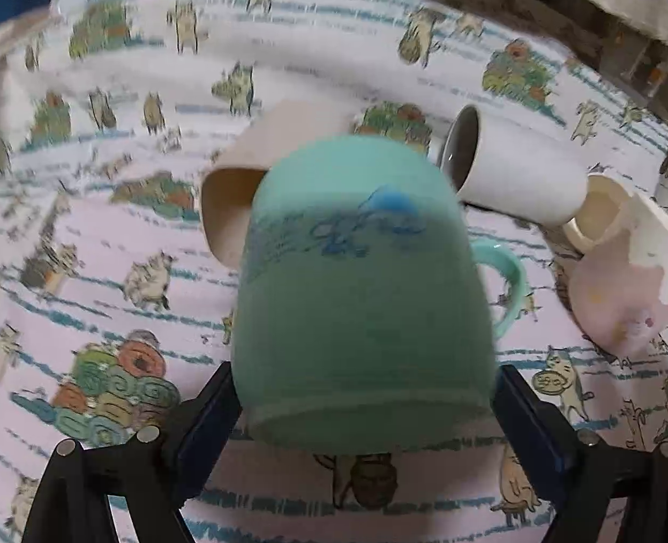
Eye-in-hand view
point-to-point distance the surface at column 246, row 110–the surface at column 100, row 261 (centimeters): 18.0
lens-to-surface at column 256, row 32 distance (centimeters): 20.6
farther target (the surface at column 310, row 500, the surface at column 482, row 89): surface at column 482, row 89
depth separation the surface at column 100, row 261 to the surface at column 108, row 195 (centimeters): 3.7
